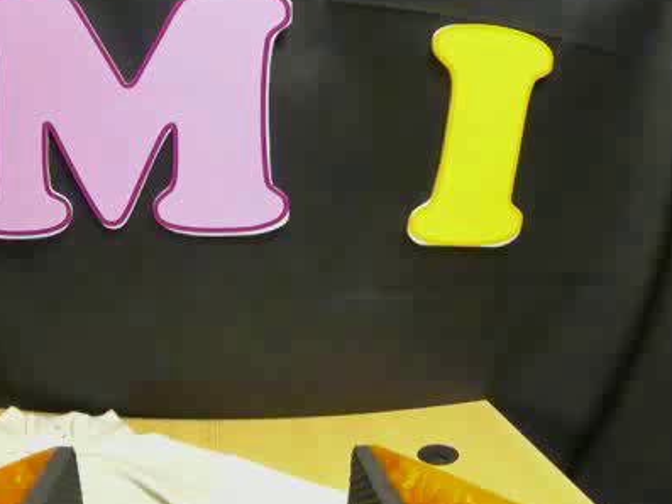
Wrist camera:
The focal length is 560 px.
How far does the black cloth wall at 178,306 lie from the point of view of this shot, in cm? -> About 63.2 centimeters
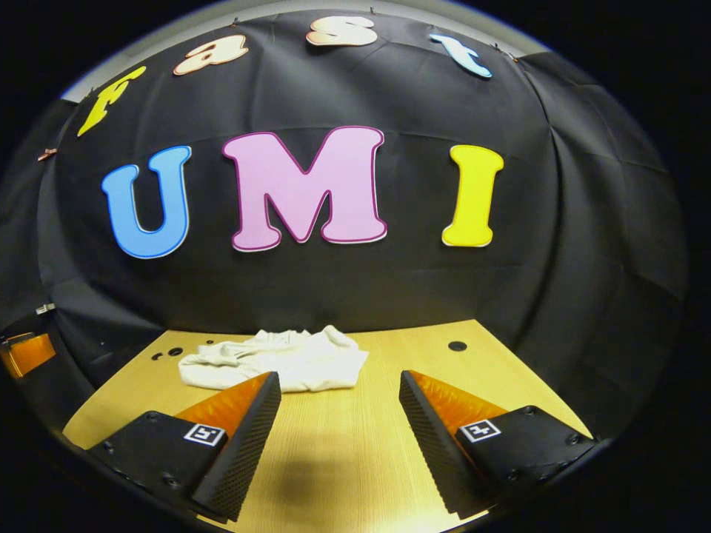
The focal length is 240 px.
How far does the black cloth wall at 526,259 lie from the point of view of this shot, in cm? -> About 67.1 centimeters
